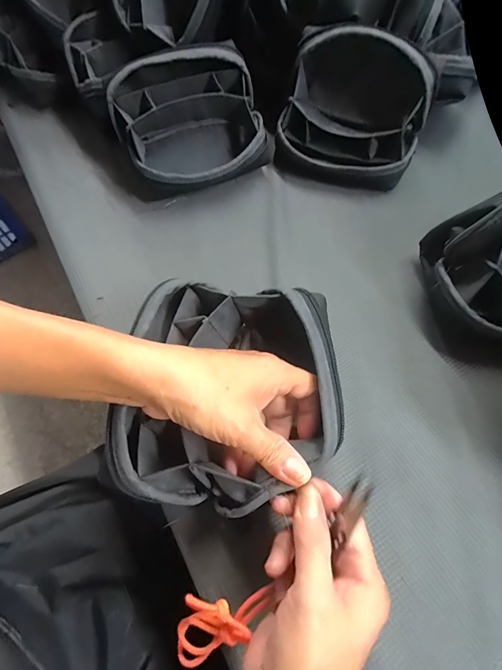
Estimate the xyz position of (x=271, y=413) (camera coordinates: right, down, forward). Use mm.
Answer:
(14, 54, 247)

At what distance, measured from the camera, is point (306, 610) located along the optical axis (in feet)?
0.56

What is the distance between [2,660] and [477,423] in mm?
431

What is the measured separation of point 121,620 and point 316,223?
469 millimetres

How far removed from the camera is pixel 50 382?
198 mm

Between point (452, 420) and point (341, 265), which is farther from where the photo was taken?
point (341, 265)

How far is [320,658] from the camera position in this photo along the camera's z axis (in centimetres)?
16.2

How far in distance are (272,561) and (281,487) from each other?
0.132 feet

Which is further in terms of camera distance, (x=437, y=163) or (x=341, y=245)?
(x=437, y=163)

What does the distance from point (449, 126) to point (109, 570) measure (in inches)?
27.18

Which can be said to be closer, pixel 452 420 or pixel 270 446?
pixel 270 446

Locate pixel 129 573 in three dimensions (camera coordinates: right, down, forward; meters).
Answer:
(-0.122, 0.239, 0.361)

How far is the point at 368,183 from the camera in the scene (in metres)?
0.45

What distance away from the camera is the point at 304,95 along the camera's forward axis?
1.443ft

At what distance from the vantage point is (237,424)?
193 mm

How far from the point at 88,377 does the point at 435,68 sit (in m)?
0.46

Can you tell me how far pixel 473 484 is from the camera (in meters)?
0.29

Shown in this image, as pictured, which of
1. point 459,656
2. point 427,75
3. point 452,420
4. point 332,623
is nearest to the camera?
point 332,623

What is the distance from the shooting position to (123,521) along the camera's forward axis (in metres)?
0.38

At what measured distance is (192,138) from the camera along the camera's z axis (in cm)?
45.6

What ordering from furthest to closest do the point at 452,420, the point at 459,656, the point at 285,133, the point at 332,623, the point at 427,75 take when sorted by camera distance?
1. the point at 285,133
2. the point at 427,75
3. the point at 452,420
4. the point at 459,656
5. the point at 332,623

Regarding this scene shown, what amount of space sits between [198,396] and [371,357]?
23.4 cm

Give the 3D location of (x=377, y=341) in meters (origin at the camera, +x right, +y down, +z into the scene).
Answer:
(0.133, 0.007, 0.377)
